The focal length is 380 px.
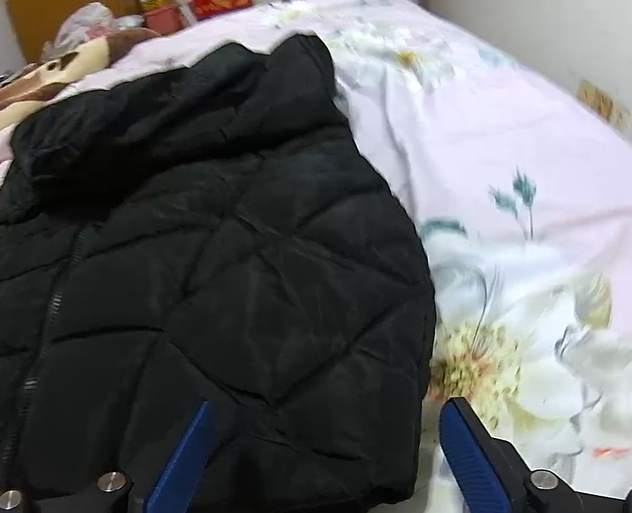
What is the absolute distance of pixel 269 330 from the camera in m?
0.160

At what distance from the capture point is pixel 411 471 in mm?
111

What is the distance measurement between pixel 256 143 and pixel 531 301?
0.838 ft

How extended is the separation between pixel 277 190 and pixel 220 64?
0.197 metres

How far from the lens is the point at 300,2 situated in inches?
40.88

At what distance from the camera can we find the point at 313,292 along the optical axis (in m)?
0.175

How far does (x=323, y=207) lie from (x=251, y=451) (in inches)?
6.19

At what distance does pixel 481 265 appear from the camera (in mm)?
207

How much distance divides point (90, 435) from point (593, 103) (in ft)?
4.648

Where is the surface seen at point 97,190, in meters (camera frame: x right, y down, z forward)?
(-0.207, -0.069, 0.319)

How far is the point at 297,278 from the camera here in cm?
18.6

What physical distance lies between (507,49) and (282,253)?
1753 mm

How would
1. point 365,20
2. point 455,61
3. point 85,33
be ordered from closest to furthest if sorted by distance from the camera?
1. point 455,61
2. point 365,20
3. point 85,33

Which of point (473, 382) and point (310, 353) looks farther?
point (473, 382)

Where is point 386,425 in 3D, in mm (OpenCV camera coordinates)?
(23, 56, 117)

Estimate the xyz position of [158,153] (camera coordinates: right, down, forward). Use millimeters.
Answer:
(-144, -98, 324)

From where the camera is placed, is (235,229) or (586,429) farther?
(235,229)

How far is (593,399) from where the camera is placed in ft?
0.452

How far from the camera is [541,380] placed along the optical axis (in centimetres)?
15.5

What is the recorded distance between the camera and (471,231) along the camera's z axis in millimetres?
233

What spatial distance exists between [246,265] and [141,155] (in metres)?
0.198

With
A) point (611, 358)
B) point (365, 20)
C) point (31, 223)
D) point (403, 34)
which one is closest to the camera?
point (611, 358)

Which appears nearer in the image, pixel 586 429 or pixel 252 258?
pixel 586 429
